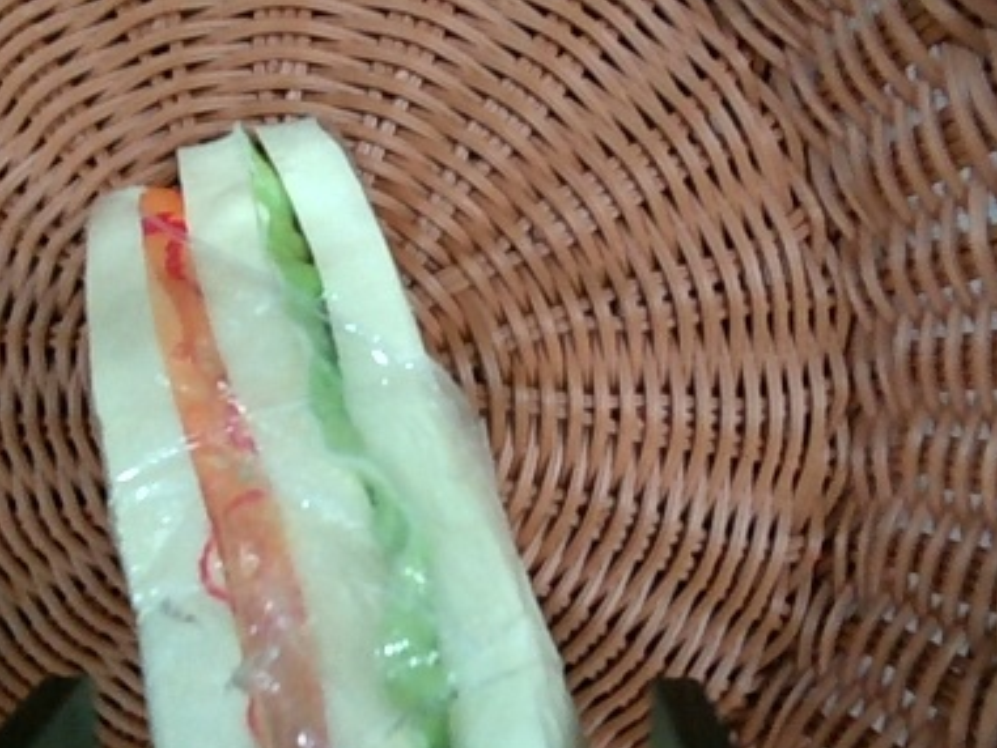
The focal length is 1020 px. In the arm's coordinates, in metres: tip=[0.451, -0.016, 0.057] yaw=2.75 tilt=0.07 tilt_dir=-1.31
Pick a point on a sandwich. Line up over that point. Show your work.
Sandwich: at (315, 626)
Spot straight below the gripper: (379, 702)
Error right in the picture ≈ -0.005 m
Error up in the picture ≈ 0.024 m
Picture right, in the arm's axes = (cos(yaw), sin(yaw)) = (cos(2.75), sin(2.75)) = (-0.924, 0.382)
Picture up, in the arm's axes = (-sin(yaw), cos(yaw)) = (-0.382, -0.924)
Move = error right × picture right + error up × picture up = -0.005 × (-0.924, 0.382) + 0.024 × (-0.382, -0.924) = (-0.005, -0.024) m
Target = tip + move = (0.451, -0.016) + (-0.005, -0.024) = (0.446, -0.040) m
Length of the move = √((-0.005)² + (-0.024)²) = 0.025 m
Lined up to begin with (within 0.02 m)? 0.025 ≥ 0.02, so no
